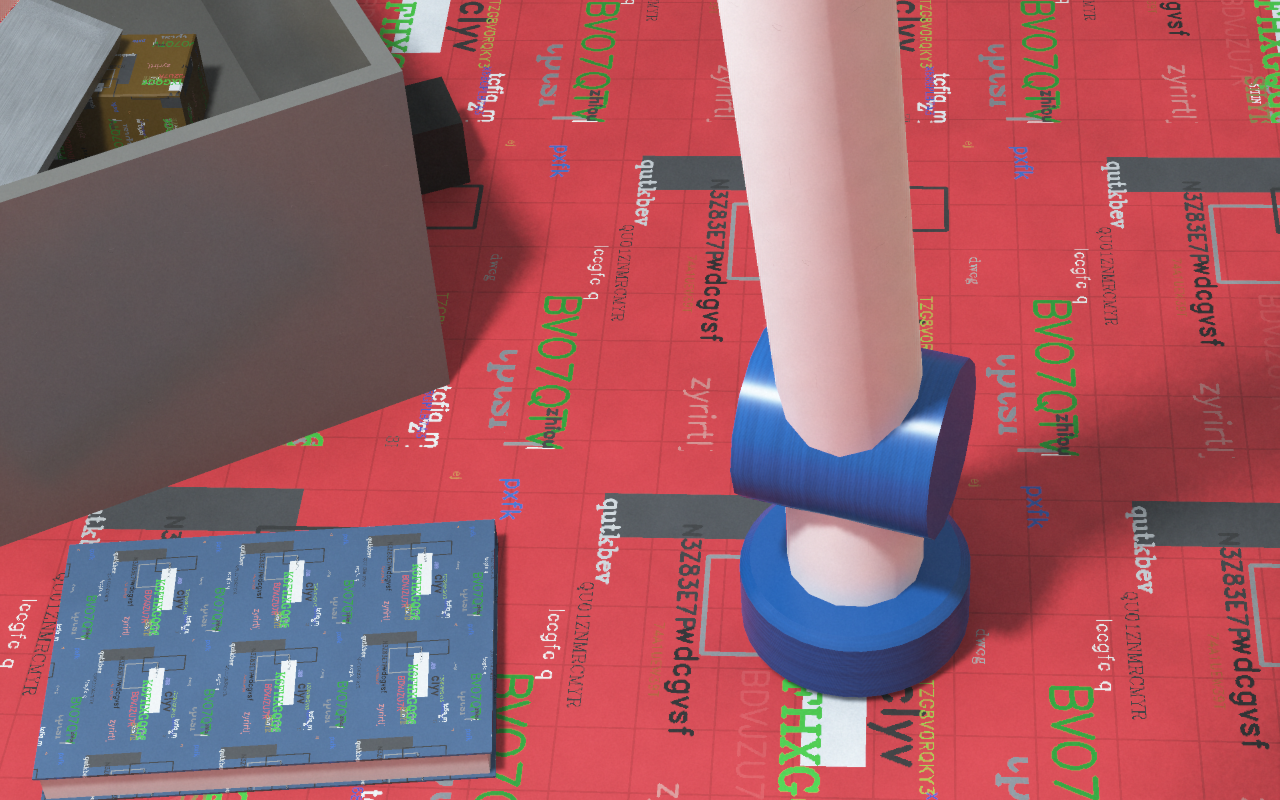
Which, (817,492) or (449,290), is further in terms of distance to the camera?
(449,290)

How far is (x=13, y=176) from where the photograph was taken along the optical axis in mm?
1199

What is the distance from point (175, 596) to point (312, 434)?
0.364 feet

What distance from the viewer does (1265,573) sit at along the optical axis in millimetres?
1059

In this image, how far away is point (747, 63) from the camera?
2.587ft

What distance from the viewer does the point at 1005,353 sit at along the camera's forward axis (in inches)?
45.41

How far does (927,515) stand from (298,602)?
25.9 cm

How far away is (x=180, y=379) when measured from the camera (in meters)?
1.092

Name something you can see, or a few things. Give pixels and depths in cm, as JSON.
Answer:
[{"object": "book", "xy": [273, 662], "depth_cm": 103.6}]

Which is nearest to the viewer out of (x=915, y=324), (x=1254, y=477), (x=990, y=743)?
(x=915, y=324)

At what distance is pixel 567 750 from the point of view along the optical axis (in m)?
1.018

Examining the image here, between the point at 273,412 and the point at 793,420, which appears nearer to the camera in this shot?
the point at 793,420

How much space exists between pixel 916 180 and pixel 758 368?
0.299 meters

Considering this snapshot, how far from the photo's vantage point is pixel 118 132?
1.262 m

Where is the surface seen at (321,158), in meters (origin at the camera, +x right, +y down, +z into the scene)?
(-0.123, -0.094, 1.050)

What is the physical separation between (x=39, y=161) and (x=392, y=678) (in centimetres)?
31.9

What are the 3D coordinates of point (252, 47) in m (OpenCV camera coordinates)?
(-0.182, -0.165, 1.270)

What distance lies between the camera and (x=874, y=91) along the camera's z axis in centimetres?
79.7
